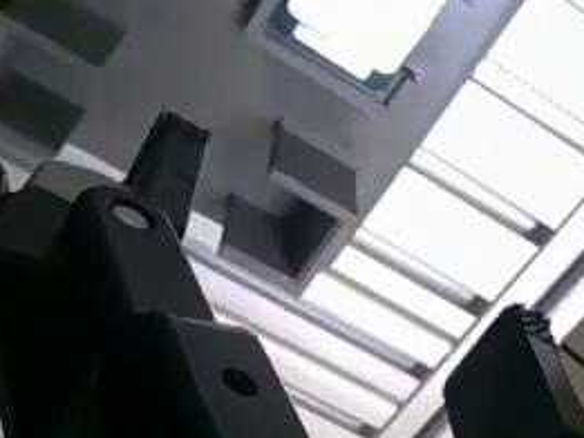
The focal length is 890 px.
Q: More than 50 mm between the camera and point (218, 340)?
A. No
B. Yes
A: B
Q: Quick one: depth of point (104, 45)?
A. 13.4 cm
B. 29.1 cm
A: B
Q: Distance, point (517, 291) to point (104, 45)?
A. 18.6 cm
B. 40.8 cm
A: A
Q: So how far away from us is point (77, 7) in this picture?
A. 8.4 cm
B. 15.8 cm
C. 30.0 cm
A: C
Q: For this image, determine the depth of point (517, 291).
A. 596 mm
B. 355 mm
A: B
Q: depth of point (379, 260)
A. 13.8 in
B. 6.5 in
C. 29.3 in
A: A
